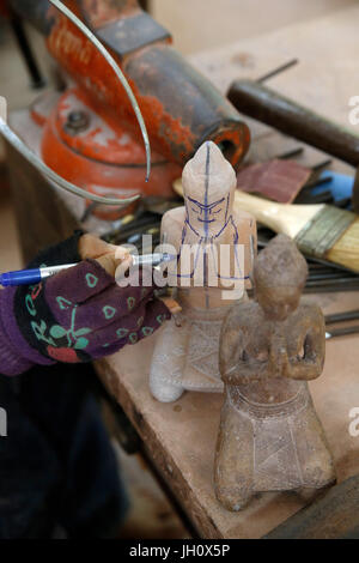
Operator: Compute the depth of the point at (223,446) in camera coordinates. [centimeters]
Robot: 84.1cm
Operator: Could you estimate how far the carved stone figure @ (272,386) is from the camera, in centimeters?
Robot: 81.9cm
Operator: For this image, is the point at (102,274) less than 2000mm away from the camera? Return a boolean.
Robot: True
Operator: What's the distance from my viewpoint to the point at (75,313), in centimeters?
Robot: 86.5cm
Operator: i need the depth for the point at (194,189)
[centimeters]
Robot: 83.4cm
